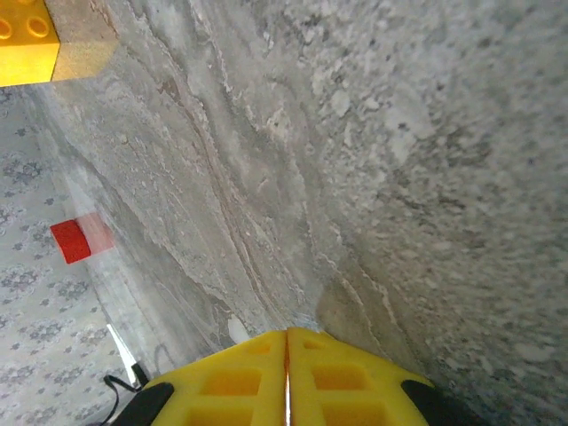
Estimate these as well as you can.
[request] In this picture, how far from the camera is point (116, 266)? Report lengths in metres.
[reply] I'd say 0.317 metres.
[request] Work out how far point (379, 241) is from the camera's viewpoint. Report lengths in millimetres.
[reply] Depth: 61 millimetres.
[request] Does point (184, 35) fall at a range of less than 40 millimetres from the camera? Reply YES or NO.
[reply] NO
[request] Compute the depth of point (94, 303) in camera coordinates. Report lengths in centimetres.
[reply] It's about 66.6 centimetres away.
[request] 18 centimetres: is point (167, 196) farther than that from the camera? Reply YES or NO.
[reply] NO
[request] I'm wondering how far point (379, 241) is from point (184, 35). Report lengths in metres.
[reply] My estimate is 0.070 metres.
